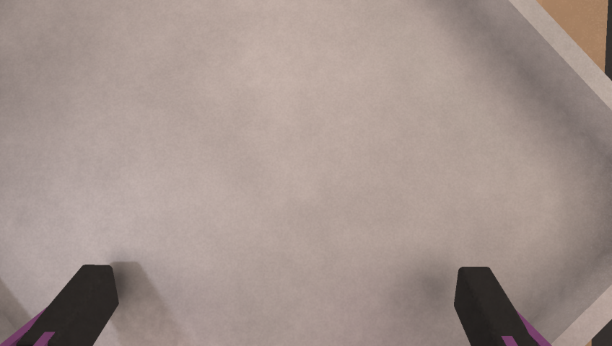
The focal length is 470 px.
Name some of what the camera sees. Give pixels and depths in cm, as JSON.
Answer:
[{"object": "tray", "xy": [302, 168], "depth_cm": 16.2}]

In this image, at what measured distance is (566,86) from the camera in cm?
16.0

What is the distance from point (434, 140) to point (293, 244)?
62mm

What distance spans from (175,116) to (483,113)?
0.359ft

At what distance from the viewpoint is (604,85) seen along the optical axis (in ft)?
0.50

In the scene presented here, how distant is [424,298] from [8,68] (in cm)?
16.3

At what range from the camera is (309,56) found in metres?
0.17

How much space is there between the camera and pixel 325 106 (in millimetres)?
166

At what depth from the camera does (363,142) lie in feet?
0.54

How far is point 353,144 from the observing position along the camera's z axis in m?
0.16

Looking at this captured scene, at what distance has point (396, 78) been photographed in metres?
0.17

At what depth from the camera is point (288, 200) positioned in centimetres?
16.1

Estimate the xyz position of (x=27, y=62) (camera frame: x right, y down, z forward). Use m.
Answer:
(-0.097, -0.039, 0.163)

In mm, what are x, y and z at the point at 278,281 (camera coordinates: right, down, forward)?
(-9, 36, 157)

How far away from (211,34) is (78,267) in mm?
92
